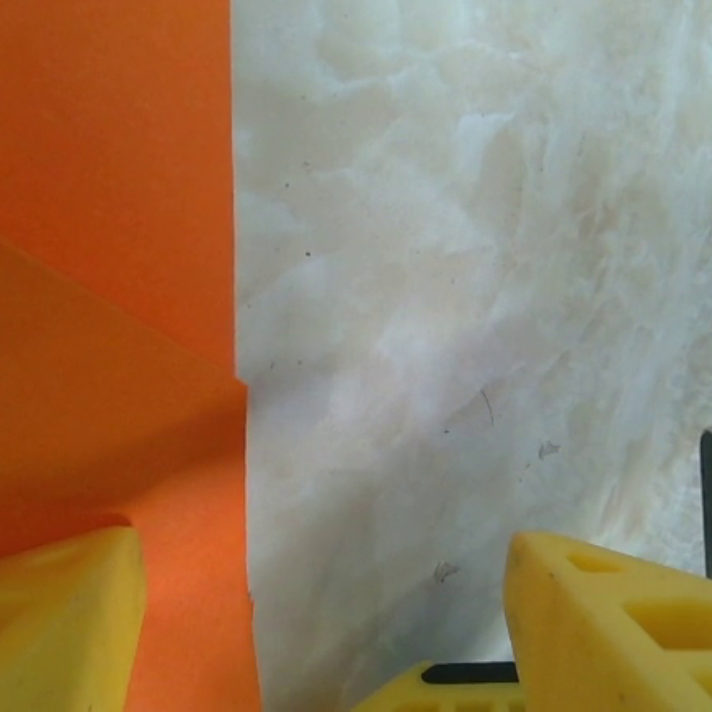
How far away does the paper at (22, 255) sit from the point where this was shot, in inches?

The depth is 2.9 inches.

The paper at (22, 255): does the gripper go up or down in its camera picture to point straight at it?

Needs to go up.

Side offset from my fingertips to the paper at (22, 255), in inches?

About 1.4 inches left.

